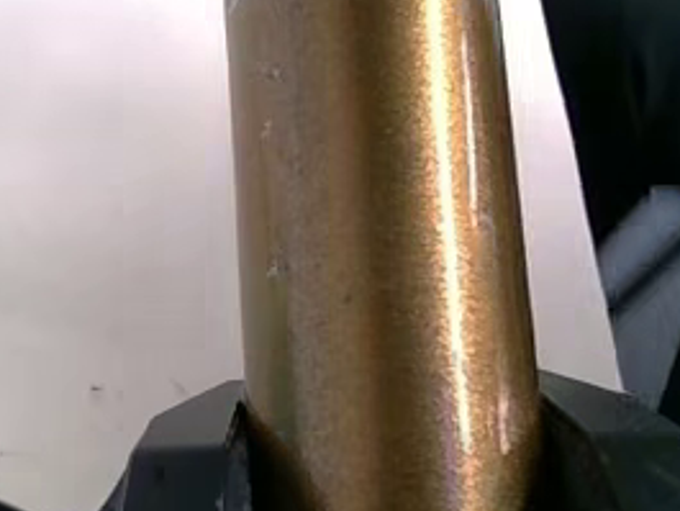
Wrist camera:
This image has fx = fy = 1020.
Quick check: how far is the surface at <481, 376> from the surface at <524, 481>?
0.008 m
How far away does the gold barrel at <381, 206> sit from the point where this was shot?
0.077 m
Camera-to-surface at <427, 381> range?
0.074 m
Is the camera more than 0.14 m away from the surface at <270, 260>? Return a boolean.
false
Straight-line distance, the surface at <411, 214> to the surface at <316, 16>?
0.018 m
What's the camera's distance to the surface at <316, 16>?
0.082 m
